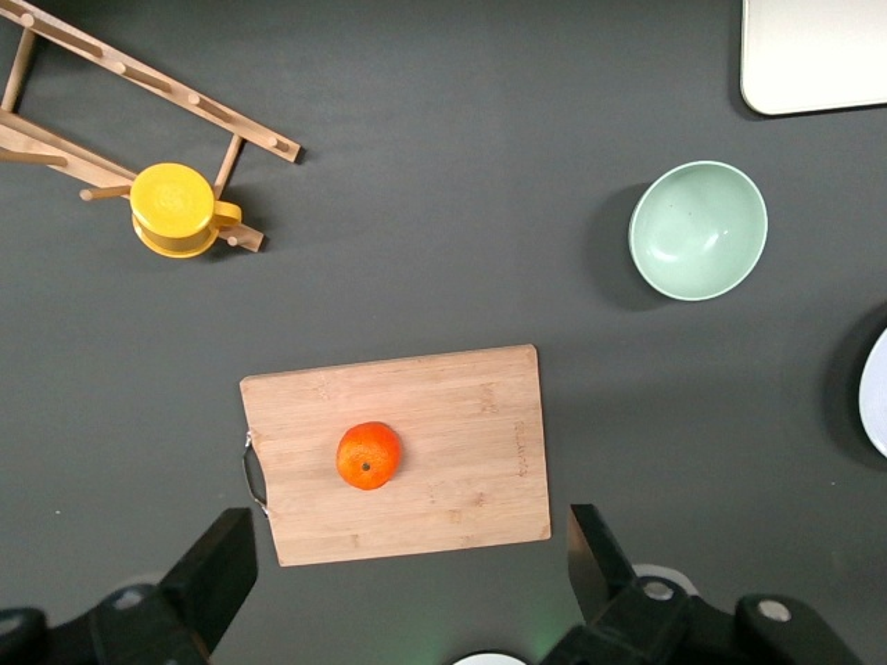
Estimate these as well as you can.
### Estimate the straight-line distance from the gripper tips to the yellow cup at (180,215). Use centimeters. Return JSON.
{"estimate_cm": 40.8}

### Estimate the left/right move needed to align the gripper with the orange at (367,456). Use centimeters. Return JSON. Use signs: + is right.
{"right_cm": -7.2}

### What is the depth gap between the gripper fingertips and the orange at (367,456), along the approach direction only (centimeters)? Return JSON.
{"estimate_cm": 38.1}

